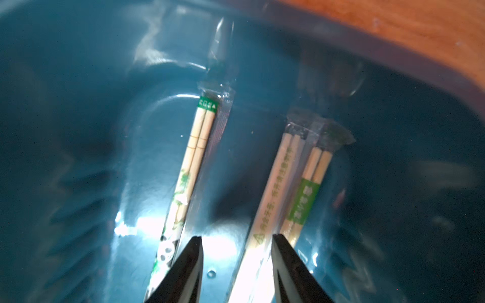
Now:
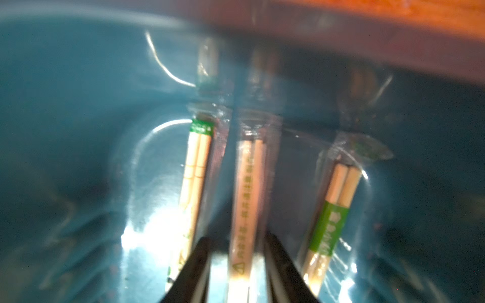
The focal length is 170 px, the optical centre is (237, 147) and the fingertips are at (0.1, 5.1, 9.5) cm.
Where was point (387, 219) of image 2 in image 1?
[348, 194]
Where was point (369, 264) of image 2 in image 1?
[332, 231]
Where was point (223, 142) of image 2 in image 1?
[224, 120]
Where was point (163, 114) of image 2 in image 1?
[170, 88]
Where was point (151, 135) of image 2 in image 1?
[157, 106]
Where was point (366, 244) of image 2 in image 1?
[331, 215]
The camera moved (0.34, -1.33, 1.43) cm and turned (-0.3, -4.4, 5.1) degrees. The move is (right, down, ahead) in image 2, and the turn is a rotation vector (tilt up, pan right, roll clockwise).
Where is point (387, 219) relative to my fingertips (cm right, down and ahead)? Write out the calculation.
In image 1: (348, 194)
Lens distortion: small
With the camera's turn undone = (348, 194) rotated by (0.3, 4.4, -5.1) degrees = (371, 184)
Parallax in y = 184 - 219 = -35 px
Pixels from centre = 184 - 147 = 37 px
Depth = (focal length · move down - pixels from centre · move ahead) / parallax = (170 · (-1.33) - 37 · 1.43) / (-35) = (-226.1 - 52.91) / (-35) = -279.01 / (-35) = 8.0 cm
Right of the camera ≈ 7.0 cm
Down from the camera ≈ 3.2 cm
Offset = (right, down, depth) - fingertips = (7.0, 3.2, 8.0) - (0.1, 5.1, 9.5) = (6.9, -1.9, -1.5) cm
Between the fingers? no
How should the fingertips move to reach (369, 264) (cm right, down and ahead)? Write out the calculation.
In image 1: (332, 231)
Lens distortion: small
With the camera's turn undone = (332, 231) rotated by (0.3, 4.4, -5.1) degrees = (357, 224)
Parallax in y = 224 - 264 = -40 px
Pixels from centre = 224 - 147 = 77 px
Depth = (focal length · move down - pixels from centre · move ahead) / parallax = (170 · (-1.33) - 77 · 1.43) / (-40) = (-226.1 - 110.11) / (-40) = -336.21 / (-40) = 8.4 cm
Right of the camera ≈ 6.6 cm
Down from the camera ≈ 5.4 cm
Offset = (right, down, depth) - fingertips = (6.6, 5.4, 8.4) - (0.1, 5.1, 9.5) = (6.5, 0.3, -1.1) cm
Between the fingers? no
